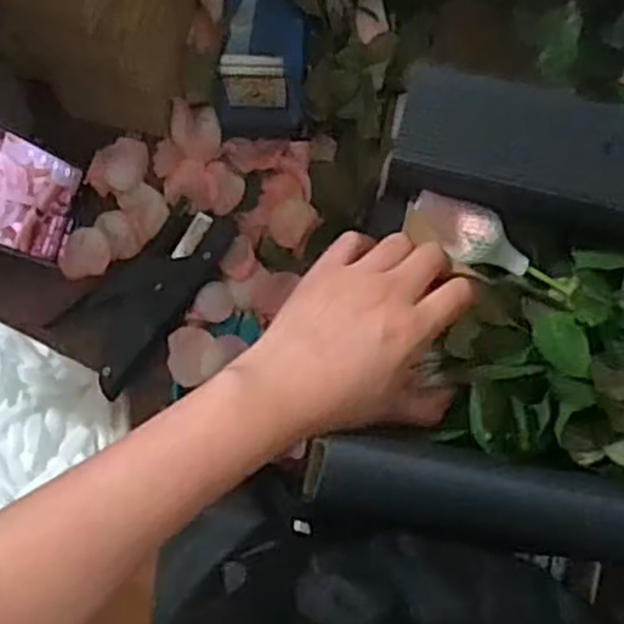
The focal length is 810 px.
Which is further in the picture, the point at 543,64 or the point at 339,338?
the point at 543,64

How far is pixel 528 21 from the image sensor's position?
57.8 centimetres

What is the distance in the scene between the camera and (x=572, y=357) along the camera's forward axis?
47.4cm

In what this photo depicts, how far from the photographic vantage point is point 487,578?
466mm

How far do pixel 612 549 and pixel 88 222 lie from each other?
1.374 feet

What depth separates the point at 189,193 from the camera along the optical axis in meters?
0.617

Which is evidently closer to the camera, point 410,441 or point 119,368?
point 410,441

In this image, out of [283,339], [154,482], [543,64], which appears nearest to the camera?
[154,482]

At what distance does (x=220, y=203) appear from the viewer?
60.9cm

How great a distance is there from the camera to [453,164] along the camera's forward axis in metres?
0.449

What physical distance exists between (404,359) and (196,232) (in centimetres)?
23.0

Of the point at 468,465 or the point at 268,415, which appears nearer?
the point at 268,415

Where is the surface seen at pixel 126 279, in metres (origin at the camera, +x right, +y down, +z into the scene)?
(-0.138, -0.024, 0.603)

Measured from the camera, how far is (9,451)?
1.148 meters

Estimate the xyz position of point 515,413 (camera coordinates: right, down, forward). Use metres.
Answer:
(0.116, 0.057, 0.467)

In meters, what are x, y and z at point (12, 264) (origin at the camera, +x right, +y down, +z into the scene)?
(-0.224, -0.036, 0.607)

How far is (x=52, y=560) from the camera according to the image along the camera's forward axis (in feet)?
1.229

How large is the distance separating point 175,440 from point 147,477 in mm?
22

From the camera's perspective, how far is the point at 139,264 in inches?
23.79

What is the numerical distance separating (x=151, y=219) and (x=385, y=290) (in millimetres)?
242

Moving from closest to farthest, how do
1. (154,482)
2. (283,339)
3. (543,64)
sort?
(154,482), (283,339), (543,64)

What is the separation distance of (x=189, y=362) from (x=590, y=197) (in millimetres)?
303

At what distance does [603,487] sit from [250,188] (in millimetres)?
323
